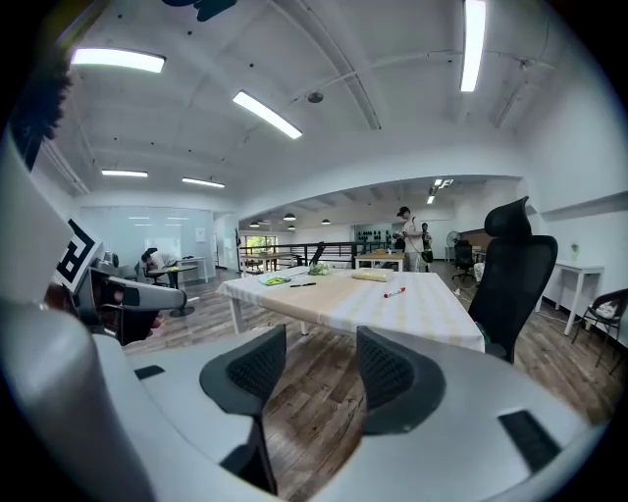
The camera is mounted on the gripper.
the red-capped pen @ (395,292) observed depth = 0.6 meters
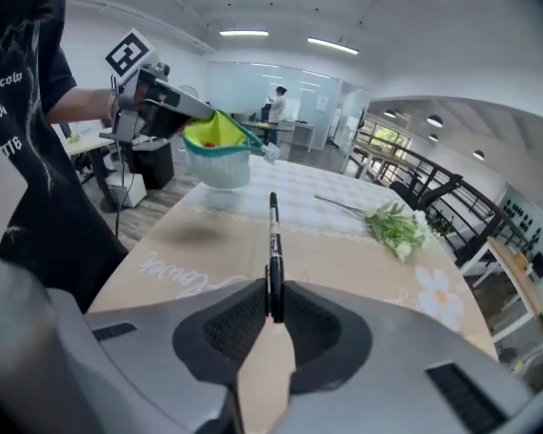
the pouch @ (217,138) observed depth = 0.2 meters
